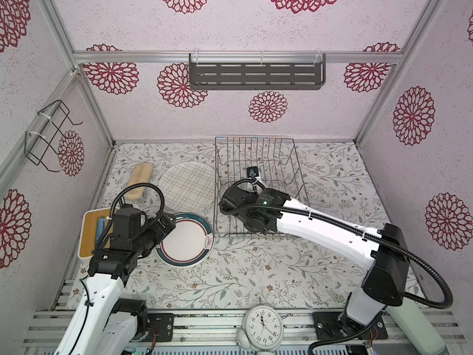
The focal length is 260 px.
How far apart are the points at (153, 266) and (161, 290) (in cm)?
8.3
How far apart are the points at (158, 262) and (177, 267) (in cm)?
7.0
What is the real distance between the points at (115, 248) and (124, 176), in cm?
55.7
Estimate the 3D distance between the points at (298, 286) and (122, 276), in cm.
56.1
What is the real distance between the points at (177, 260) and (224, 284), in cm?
16.7
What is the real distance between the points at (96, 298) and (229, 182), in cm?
66.2
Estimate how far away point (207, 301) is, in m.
0.806
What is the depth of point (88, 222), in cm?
91.1
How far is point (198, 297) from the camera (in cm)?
81.5
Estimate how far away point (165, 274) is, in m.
0.857
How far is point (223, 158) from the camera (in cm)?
117.4
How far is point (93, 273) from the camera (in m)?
0.527
